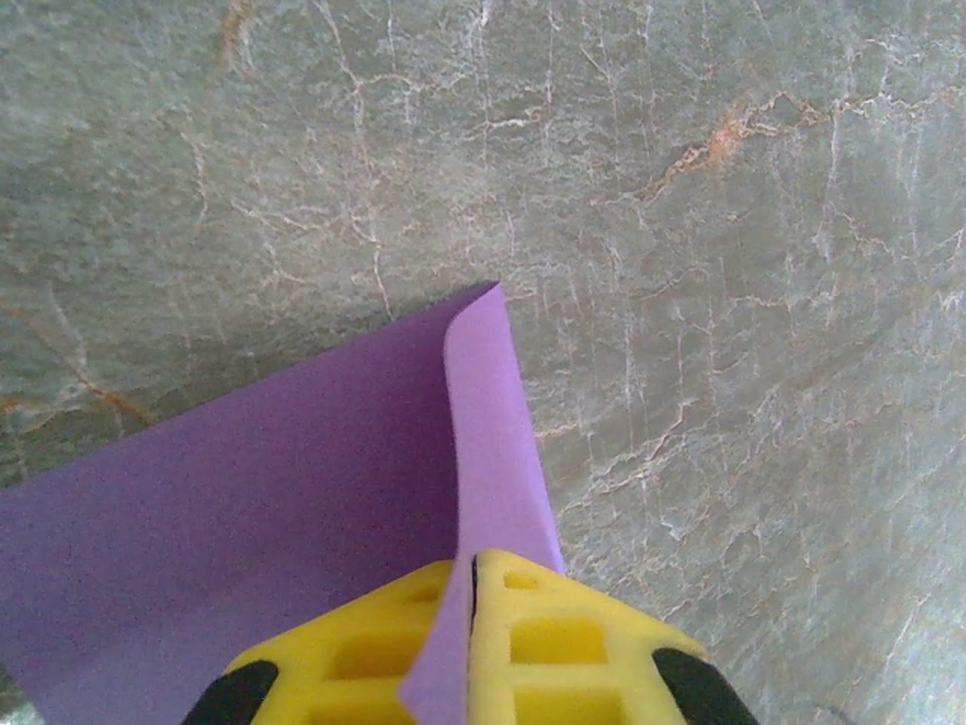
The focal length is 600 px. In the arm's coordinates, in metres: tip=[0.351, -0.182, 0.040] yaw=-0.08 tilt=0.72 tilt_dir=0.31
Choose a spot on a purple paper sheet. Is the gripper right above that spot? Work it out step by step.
Purple paper sheet: at (381, 459)
Spot straight below the gripper: (401, 527)
Error right in the picture ≈ -0.004 m
Error up in the picture ≈ 0.015 m
Picture right, in the arm's axes = (cos(yaw), sin(yaw)) = (cos(-0.08), sin(-0.08)) = (0.997, -0.080)
Picture up, in the arm's axes = (-sin(yaw), cos(yaw)) = (0.080, 0.997)
Move = error right × picture right + error up × picture up = -0.004 × (0.997, -0.080) + 0.015 × (0.080, 0.997) = (-0.003, 0.015) m
New position = tip + move = (0.351, -0.182) + (-0.003, 0.015) = (0.348, -0.167) m
Distance to move = √((-0.003)² + 0.015²) = 0.015 m
Lined up (within 0.02 m)? 0.015 < 0.02, so yes
